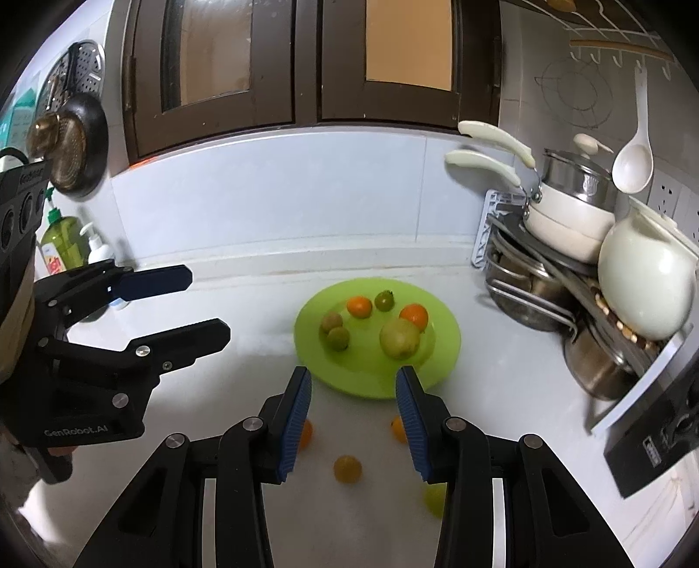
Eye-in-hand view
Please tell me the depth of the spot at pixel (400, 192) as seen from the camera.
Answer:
43.4 centimetres.
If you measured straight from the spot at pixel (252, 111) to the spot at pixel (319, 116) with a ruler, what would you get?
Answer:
12.2 centimetres.
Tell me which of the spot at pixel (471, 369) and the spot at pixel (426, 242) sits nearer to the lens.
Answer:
The spot at pixel (471, 369).
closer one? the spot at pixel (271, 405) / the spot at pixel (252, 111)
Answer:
The spot at pixel (271, 405).
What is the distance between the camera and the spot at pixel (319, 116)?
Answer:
39.3 centimetres.
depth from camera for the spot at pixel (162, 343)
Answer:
9.7 centimetres.
